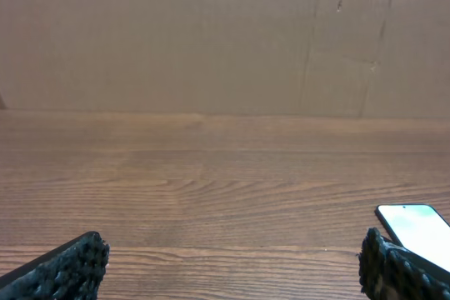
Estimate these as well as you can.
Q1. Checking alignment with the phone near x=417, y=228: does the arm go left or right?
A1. Right, no doubt.

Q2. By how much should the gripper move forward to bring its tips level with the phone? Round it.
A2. The phone: 0.18 m.

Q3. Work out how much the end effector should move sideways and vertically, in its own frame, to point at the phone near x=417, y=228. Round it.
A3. Go 0.22 m right and 0.16 m down.

